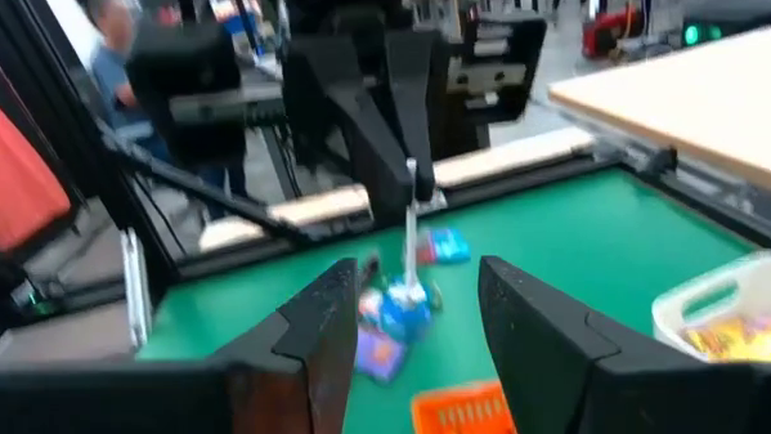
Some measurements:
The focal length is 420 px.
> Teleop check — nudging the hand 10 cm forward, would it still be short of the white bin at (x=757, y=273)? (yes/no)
Yes
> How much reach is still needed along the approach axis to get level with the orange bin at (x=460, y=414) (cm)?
14.3 cm
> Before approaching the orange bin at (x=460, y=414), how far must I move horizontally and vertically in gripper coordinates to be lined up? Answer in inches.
Right: 2.0 in, down: 7.6 in
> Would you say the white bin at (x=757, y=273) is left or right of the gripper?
Right
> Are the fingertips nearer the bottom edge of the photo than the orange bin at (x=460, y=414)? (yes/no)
No
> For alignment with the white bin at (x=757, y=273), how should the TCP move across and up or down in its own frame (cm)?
Right: 28.4 cm, down: 10.2 cm
